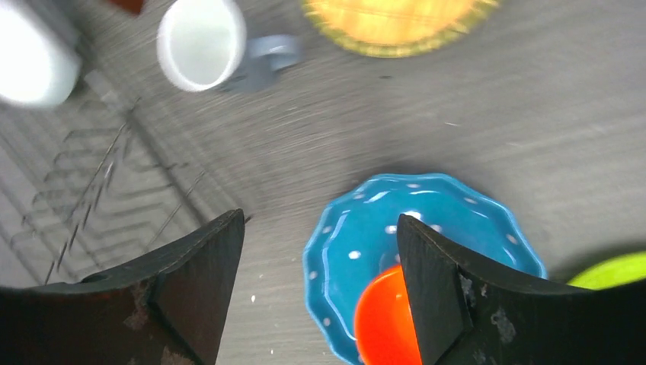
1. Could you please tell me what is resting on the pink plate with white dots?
The plate with white dots is actually blue, and an orange, rounded item is resting on it.
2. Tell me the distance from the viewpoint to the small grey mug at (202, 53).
24.7 cm
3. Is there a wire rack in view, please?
Yes, there is a wire rack on the left side.
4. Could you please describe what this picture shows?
A dark two-fingered gripper is held above a grey wood-look surface with a wire rack, a mug lying on its side, and several colourful pieces of tableware.
